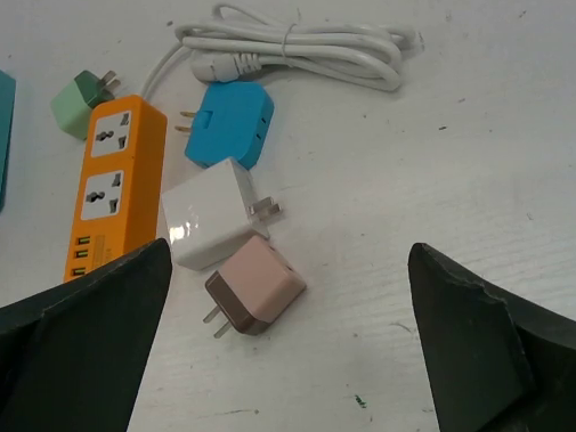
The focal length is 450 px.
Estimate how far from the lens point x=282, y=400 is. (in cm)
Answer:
around 25.7 cm
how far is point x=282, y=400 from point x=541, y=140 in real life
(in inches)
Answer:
around 8.2 in
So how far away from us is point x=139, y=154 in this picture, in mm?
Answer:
around 326 mm
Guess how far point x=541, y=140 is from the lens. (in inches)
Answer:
around 9.6 in
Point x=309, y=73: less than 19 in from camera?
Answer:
yes
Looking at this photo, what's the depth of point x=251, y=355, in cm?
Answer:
around 27.3 cm
